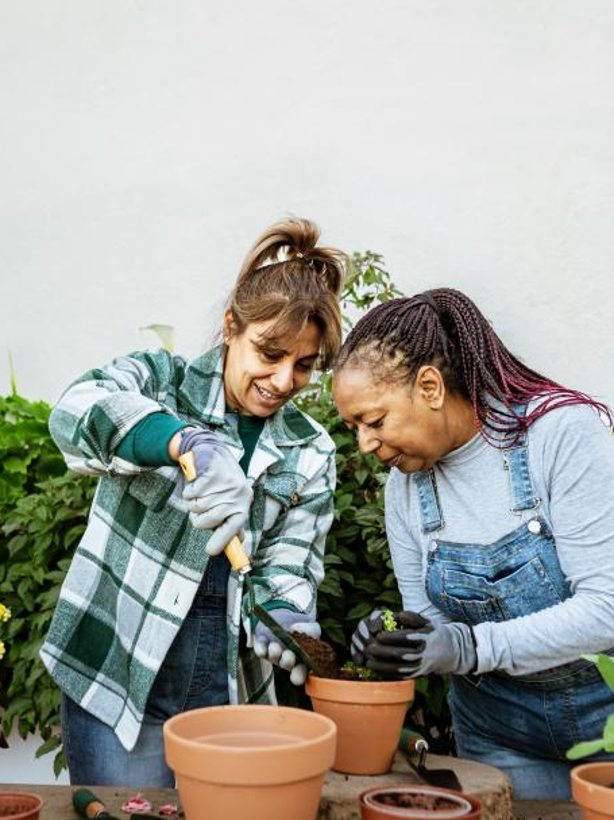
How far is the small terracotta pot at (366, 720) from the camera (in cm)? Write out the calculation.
Opposite edges: (306, 693), (414, 693)
Real size ≈ 15.4 cm
Apparent size = 414 - 306 = 108 px
Focal length ≈ 910 px
Distance = focal length × real size / apparent size = 910 × 15.4 / 108 = 129.8 cm
